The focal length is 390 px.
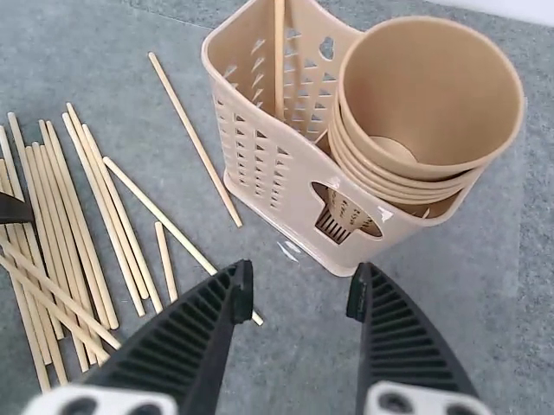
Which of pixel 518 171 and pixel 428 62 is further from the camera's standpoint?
pixel 518 171

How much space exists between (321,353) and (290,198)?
0.428ft

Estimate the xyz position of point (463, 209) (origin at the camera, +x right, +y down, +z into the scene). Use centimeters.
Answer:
(16.2, 0.2, 35.7)

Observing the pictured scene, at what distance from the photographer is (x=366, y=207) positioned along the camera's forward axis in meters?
0.191

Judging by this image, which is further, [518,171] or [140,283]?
[518,171]

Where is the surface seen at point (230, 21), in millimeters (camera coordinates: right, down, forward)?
(-29, -98, 205)

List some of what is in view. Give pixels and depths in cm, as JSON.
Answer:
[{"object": "basket", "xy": [268, 146], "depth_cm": 21.7}]

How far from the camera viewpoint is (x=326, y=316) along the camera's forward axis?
12.44 inches

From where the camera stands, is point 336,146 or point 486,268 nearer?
point 336,146

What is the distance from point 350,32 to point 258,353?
23.3 cm

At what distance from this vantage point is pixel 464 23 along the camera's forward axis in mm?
434

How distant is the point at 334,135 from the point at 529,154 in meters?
0.299

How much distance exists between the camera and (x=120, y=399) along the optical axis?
0.072 m

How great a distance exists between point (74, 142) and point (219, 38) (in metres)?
0.212

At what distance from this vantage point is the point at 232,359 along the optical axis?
0.986 feet

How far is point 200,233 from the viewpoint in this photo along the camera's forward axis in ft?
1.084

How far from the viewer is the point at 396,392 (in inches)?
2.95

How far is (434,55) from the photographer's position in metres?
0.180
